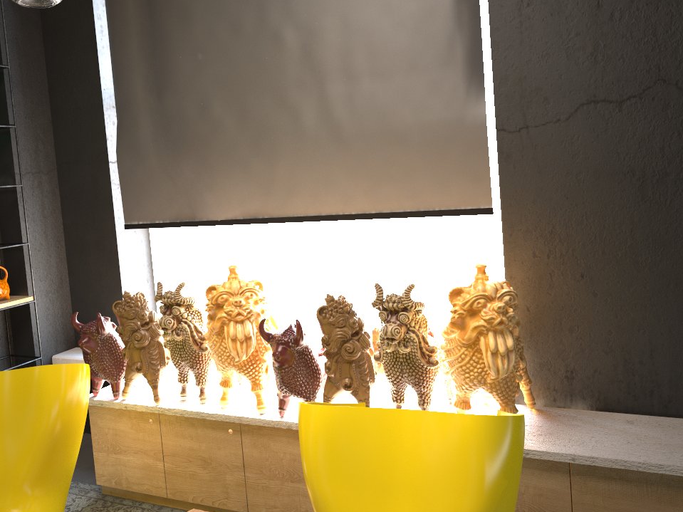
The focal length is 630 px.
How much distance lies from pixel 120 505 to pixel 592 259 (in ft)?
8.15

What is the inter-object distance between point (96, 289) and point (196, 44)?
1641mm

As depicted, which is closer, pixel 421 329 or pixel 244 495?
pixel 421 329

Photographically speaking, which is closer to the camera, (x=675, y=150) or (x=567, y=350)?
(x=675, y=150)

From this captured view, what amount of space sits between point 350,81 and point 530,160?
99cm

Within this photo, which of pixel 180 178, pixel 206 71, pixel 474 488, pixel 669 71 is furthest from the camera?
pixel 180 178

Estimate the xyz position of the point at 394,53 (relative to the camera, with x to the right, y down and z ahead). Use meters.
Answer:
(0.25, -0.95, 2.89)

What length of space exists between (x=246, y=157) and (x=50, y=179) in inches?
55.8

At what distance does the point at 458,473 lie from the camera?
1.67 m

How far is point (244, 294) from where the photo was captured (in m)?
2.66

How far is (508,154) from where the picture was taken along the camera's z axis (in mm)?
2533

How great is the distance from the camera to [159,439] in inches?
120

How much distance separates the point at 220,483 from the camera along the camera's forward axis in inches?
115

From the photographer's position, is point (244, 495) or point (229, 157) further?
point (229, 157)

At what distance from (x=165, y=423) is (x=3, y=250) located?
1.64m

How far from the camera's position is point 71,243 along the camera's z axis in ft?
12.9

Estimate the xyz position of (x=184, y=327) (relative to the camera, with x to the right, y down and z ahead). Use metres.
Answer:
(-0.70, 0.32, 2.84)

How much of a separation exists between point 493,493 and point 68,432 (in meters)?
1.68

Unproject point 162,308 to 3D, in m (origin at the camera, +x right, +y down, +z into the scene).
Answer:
(-0.80, 0.24, 2.86)

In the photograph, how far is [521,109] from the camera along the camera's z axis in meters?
2.48

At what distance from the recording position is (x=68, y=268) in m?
3.98

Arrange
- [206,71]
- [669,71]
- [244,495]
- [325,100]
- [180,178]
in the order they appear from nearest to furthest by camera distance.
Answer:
[669,71] < [244,495] < [325,100] < [206,71] < [180,178]

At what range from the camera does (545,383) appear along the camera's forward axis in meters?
2.62
